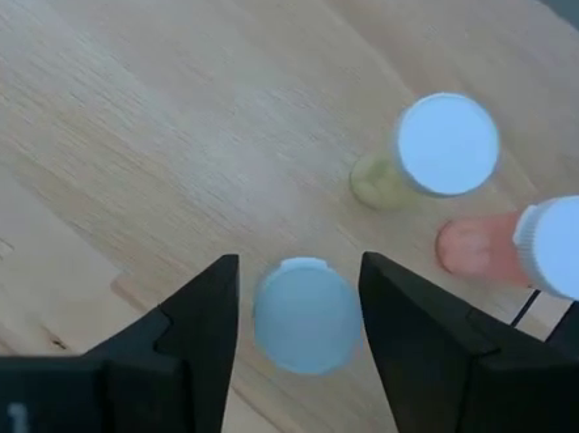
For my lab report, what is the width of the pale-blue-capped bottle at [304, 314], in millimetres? Roughly 25 mm
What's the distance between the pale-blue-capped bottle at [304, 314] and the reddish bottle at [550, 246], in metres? Roughly 0.065 m
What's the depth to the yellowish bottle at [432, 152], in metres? Roughly 0.105 m
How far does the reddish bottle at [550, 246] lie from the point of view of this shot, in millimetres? Roughly 105 mm
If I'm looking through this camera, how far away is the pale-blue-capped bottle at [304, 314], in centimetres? Roughly 9.9 cm
